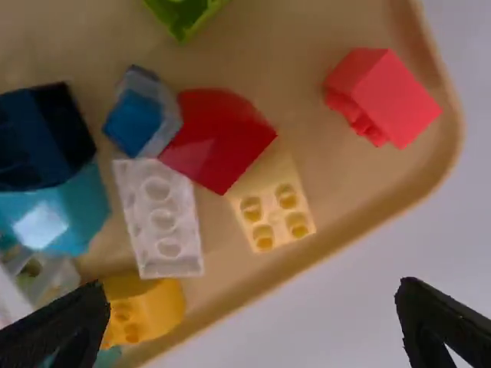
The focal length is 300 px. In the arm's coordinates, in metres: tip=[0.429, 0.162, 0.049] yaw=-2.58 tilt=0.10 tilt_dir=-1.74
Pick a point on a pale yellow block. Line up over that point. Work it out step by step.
Pale yellow block: pixel (271, 211)
Where the gripper would land: (246, 220)
Offset right in the image: about 0.012 m
Offset up in the image: about 0.004 m
Image right, in the arm's axes = (cos(yaw), sin(yaw)) = (cos(-2.58), sin(-2.58)) = (-0.846, -0.533)
Image up, in the arm's axes = (-sin(yaw), cos(yaw)) = (0.533, -0.846)
Move = offset right * image right + offset up * image up = 0.012 * (-0.846, -0.533) + 0.004 * (0.533, -0.846) = (-0.008, -0.010) m
Goal = tip + move = (0.429, 0.162) + (-0.008, -0.010) = (0.421, 0.152) m
Length of the move = sqrt((-0.008)^2 + (-0.010)^2) = 0.013 m
Already lined up (within 0.02 m)? 0.013 < 0.02, so yes
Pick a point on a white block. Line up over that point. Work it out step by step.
White block: pixel (159, 222)
Where the gripper would land: (246, 220)
Offset right in the image: about -0.042 m
Offset up in the image: about -0.003 m
Image right, in the arm's axes = (cos(yaw), sin(yaw)) = (cos(-2.58), sin(-2.58)) = (-0.846, -0.533)
Image up, in the arm's axes = (-sin(yaw), cos(yaw)) = (0.533, -0.846)
Move = offset right * image right + offset up * image up = -0.042 * (-0.846, -0.533) + (-0.003) * (0.533, -0.846) = (0.034, 0.025) m
Goal = tip + move = (0.429, 0.162) + (0.034, 0.025) = (0.463, 0.187) m
Length of the move = sqrt(0.034^2 + 0.025^2) = 0.042 m
Already lined up (within 0.02 m)? 0.042 >= 0.02, so no
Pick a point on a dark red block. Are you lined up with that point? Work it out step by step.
Dark red block: pixel (219, 142)
Where the gripper would land: (246, 220)
Offset right in the image: about -0.010 m
Offset up in the image: about 0.042 m
Image right, in the arm's axes = (cos(yaw), sin(yaw)) = (cos(-2.58), sin(-2.58)) = (-0.846, -0.533)
Image up, in the arm's axes = (-sin(yaw), cos(yaw)) = (0.533, -0.846)
Move = offset right * image right + offset up * image up = -0.010 * (-0.846, -0.533) + 0.042 * (0.533, -0.846) = (0.031, -0.030) m
Goal = tip + move = (0.429, 0.162) + (0.031, -0.030) = (0.460, 0.132) m
Length of the move = sqrt(0.031^2 + (-0.030)^2) = 0.043 m
Lined up (within 0.02 m)? 0.043 >= 0.02, so no
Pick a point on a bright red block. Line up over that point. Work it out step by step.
Bright red block: pixel (390, 95)
Where the gripper would land: (246, 220)
Offset right in the image: about 0.052 m
Offset up in the image: about 0.057 m
Image right, in the arm's axes = (cos(yaw), sin(yaw)) = (cos(-2.58), sin(-2.58)) = (-0.846, -0.533)
Image up, in the arm's axes = (-sin(yaw), cos(yaw)) = (0.533, -0.846)
Move = offset right * image right + offset up * image up = 0.052 * (-0.846, -0.533) + 0.057 * (0.533, -0.846) = (-0.014, -0.076) m
Goal = tip + move = (0.429, 0.162) + (-0.014, -0.076) = (0.415, 0.086) m
Length of the move = sqrt((-0.014)^2 + (-0.076)^2) = 0.077 m
Already lined up (within 0.02 m)? 0.077 >= 0.02, so no
